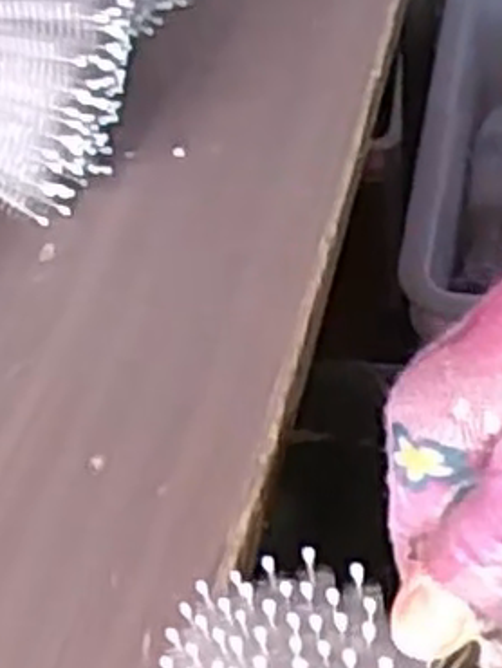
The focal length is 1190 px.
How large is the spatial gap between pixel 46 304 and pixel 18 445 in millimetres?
66

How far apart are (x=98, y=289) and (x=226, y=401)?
7.4 cm

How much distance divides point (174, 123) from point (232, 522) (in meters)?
0.188

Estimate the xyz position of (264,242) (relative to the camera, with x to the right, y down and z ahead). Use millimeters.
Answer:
(5, -33, 430)

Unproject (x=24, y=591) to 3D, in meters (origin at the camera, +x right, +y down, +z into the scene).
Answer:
(-0.064, 0.073, 0.336)

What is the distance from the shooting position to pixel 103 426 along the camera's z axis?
372 millimetres

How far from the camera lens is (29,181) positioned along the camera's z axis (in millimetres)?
418

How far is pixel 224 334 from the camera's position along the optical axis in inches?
15.71

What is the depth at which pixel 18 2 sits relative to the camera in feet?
1.374

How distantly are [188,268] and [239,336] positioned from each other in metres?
0.042

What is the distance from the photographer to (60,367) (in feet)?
1.288

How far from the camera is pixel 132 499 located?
13.93 inches

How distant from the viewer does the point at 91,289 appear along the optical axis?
0.422 meters

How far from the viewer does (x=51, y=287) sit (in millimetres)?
423

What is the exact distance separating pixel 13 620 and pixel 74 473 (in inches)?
2.00

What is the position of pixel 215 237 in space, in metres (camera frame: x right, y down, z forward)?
(-0.013, -0.036, 0.436)

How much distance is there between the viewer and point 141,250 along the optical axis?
43.5 cm
